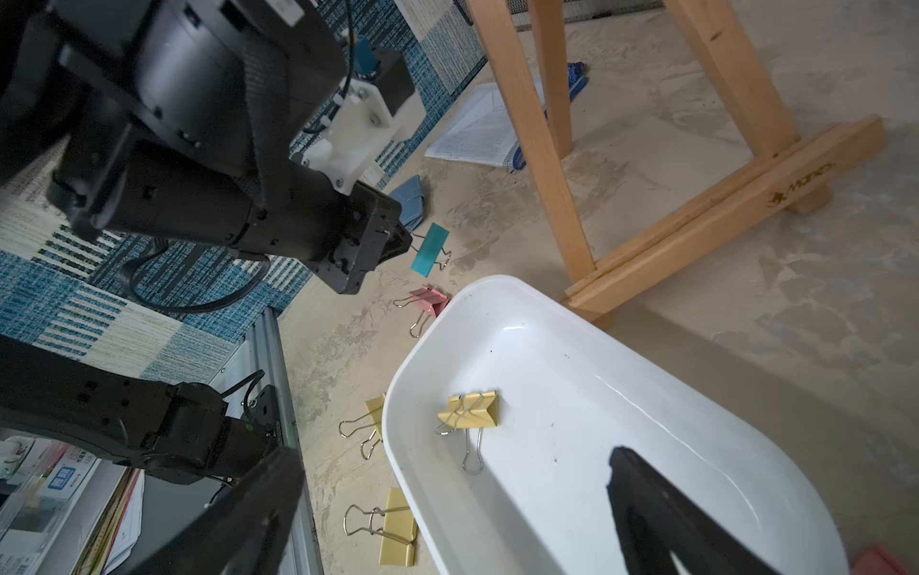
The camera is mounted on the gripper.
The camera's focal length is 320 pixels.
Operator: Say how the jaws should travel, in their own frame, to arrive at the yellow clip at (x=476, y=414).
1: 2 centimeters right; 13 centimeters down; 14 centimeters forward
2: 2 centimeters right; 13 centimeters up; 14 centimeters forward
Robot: 1
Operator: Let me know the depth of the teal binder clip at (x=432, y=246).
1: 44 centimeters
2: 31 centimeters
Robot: 2
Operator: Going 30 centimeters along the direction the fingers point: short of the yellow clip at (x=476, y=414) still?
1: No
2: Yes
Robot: 1
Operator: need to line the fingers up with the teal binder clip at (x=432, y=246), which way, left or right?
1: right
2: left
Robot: 2
